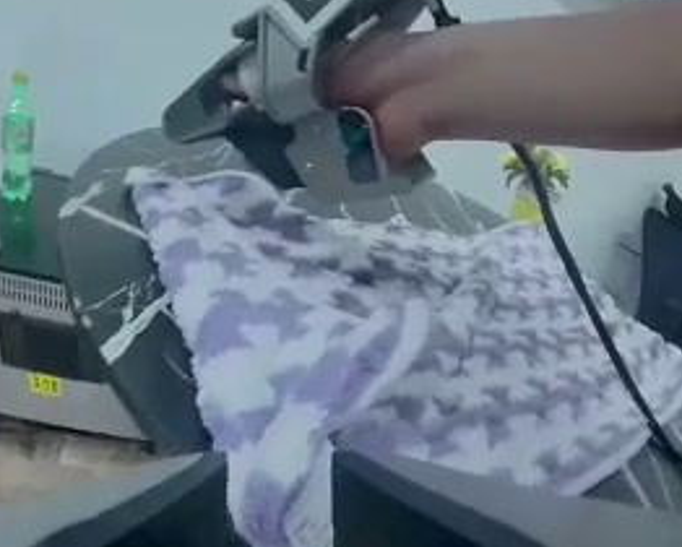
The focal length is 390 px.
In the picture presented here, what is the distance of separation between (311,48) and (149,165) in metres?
0.282

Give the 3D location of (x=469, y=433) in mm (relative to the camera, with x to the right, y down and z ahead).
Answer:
(75, 90, 216)

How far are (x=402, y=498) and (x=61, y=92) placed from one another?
108.1 cm

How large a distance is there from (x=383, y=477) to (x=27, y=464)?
92.5 cm

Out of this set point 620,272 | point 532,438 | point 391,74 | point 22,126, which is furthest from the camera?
point 620,272

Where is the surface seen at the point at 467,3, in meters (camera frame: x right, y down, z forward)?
(0.373, -0.738, 0.964)

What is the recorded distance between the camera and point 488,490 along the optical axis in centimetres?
7.1

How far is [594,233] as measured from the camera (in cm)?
151.8

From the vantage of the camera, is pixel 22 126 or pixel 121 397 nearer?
pixel 121 397

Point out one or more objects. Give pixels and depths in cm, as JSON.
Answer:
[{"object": "green bottle", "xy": [19, 144], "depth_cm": 53.2}, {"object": "low grey cabinet", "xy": [45, 326], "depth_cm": 52.7}]

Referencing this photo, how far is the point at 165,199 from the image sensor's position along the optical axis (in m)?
0.292

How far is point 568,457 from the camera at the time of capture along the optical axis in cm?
23.4

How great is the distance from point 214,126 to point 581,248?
5.573 feet

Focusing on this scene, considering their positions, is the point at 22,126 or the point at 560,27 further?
the point at 22,126

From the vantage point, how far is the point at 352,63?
19.4 centimetres

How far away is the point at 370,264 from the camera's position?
337 mm

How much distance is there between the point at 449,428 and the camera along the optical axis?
211mm

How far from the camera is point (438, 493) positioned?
0.071m
